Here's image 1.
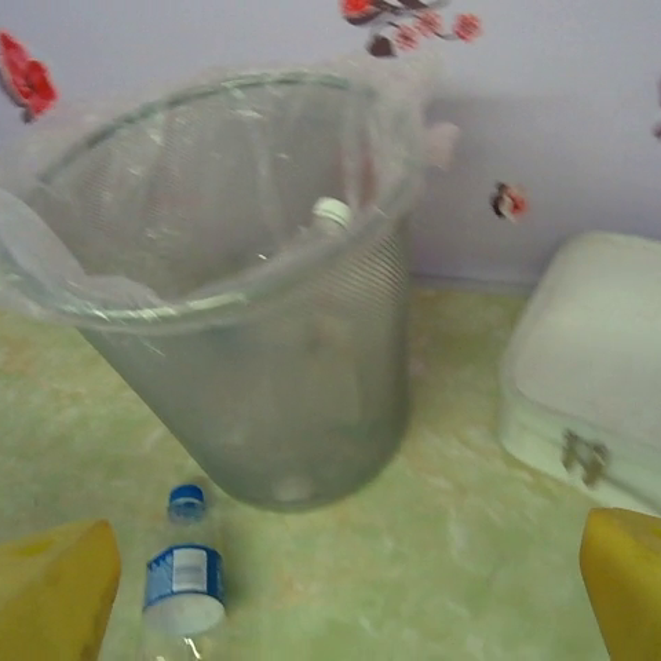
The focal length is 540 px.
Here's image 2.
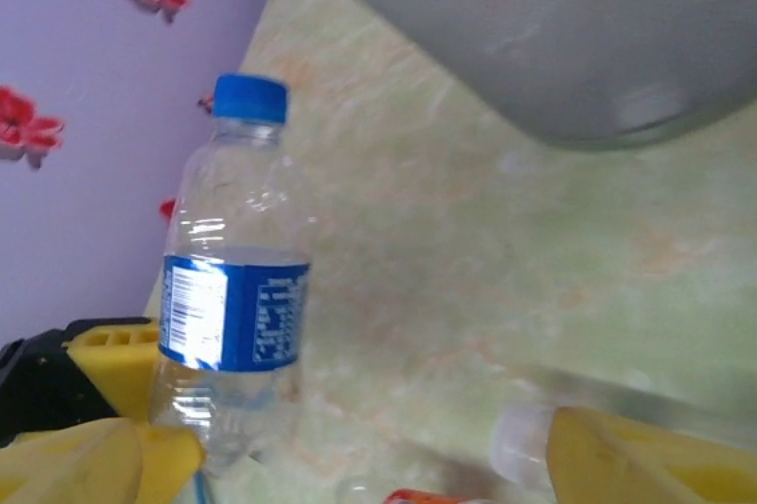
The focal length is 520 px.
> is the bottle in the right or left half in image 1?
Left.
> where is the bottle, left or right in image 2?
Left.
